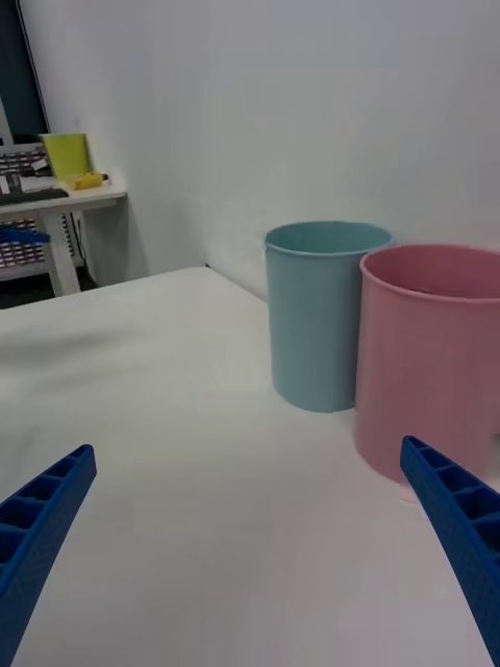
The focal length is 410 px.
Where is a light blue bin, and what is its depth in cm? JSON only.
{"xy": [315, 283], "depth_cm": 46.7}
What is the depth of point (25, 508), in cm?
11.2
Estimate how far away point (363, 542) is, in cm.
38.2
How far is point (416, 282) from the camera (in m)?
0.474
